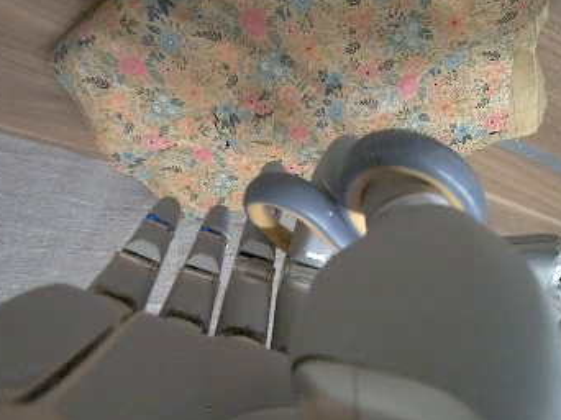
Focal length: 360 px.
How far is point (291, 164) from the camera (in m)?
0.45
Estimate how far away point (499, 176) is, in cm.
56.3
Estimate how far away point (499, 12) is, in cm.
28.0
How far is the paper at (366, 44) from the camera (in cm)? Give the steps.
Actual size ≈ 41.4 cm
Edge pixels: (81, 106), (546, 6)
Size in pixels = sqrt((546 - 81)^2 + (106 - 6)^2) = 476 px
Distance from the camera = focal length * actual size / size in pixels = 360 * 41.4 / 476 = 31.3 cm
